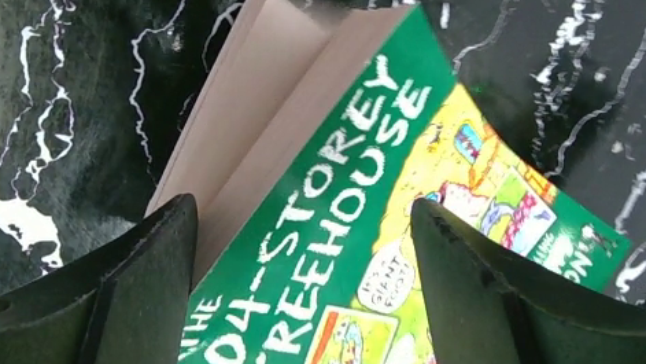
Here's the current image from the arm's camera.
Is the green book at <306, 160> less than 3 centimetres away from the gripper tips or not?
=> Yes
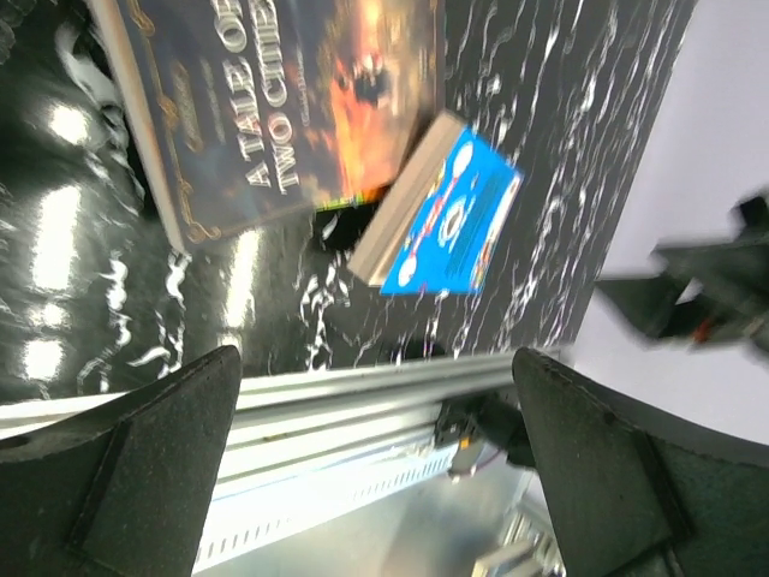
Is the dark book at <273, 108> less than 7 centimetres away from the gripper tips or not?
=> No
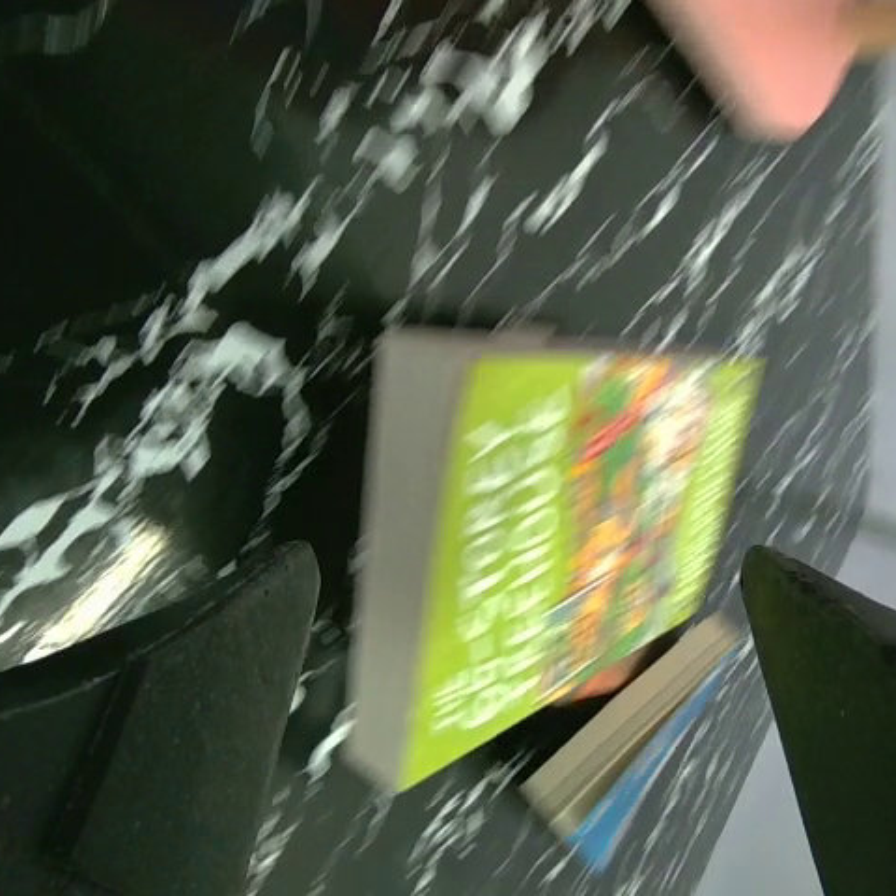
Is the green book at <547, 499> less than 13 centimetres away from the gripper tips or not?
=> Yes
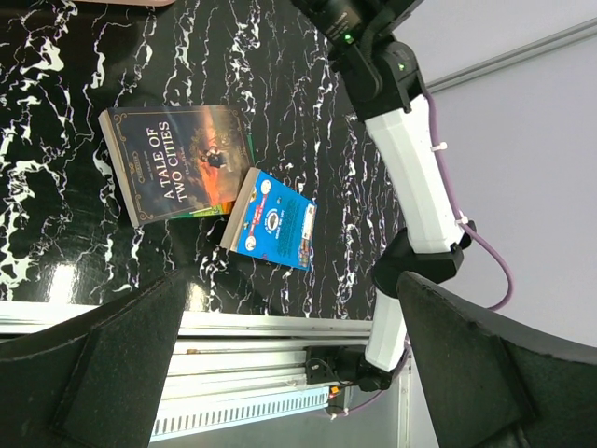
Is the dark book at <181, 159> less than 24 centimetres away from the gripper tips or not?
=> No
